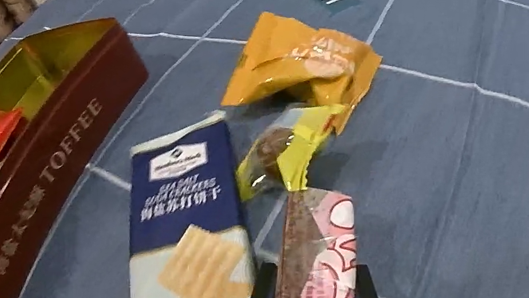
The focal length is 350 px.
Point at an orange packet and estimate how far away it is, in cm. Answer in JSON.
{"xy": [323, 67], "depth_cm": 16.3}
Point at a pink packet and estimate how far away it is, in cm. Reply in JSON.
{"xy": [317, 274], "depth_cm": 9.8}
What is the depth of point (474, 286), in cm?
12.1
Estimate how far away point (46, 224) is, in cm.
16.3
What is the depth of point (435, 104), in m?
0.17
